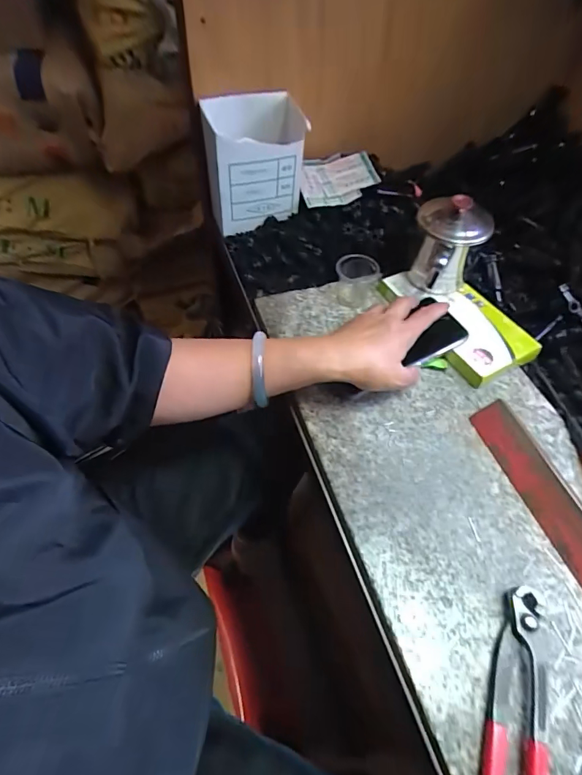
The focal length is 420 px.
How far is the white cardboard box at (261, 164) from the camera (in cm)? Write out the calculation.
Opposite edges: (252, 93), (252, 231)
Actual span: about 18.4 cm
Span in the image = 231 - 93 = 138 px
Distance from the camera = focal length * actual span / span in the image = 420 * 18.4 / 138 = 56.0 cm
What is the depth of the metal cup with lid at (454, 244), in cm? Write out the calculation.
Opposite edges: (449, 196), (449, 294)
Actual span: about 11.3 cm
Span in the image = 294 - 196 = 98 px
Distance from the camera = focal length * actual span / span in the image = 420 * 11.3 / 98 = 48.4 cm
